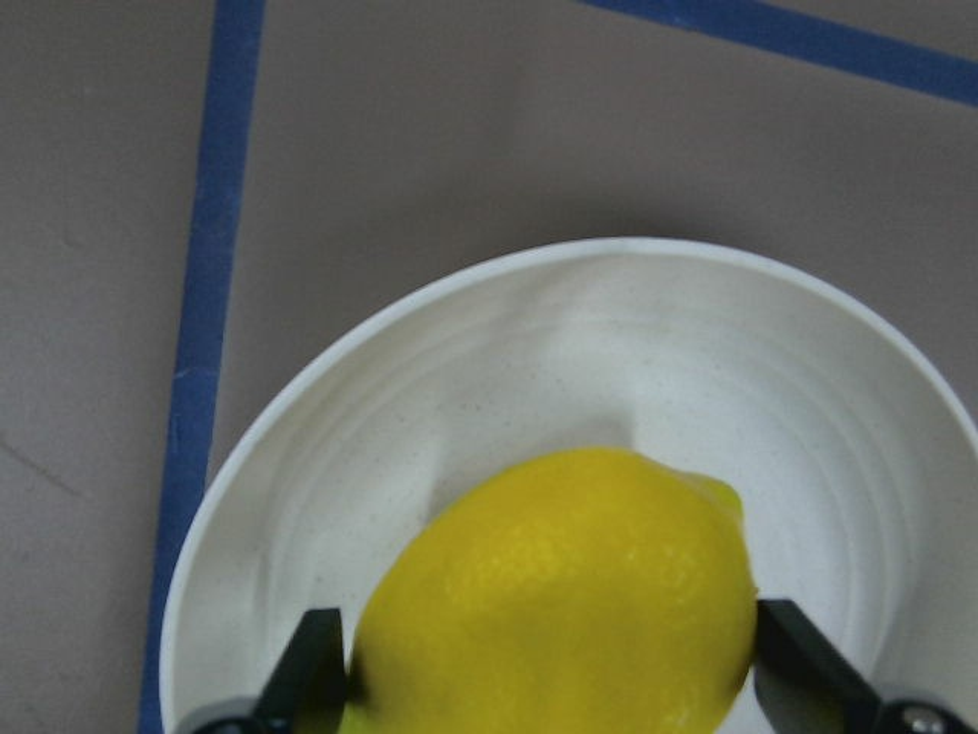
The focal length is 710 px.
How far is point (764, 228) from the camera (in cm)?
17.4
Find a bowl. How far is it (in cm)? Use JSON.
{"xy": [714, 360], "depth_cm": 17.0}
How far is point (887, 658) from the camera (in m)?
0.190
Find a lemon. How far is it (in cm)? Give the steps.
Location: (575, 597)
Edge pixels: (375, 591), (755, 591)
Size in the image = 755 - 375 = 380 px
Physical size ≈ 7.9 cm
Depth = focal length * physical size / size in the image = 710 * 7.9 / 380 = 14.8 cm
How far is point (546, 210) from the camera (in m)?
0.167
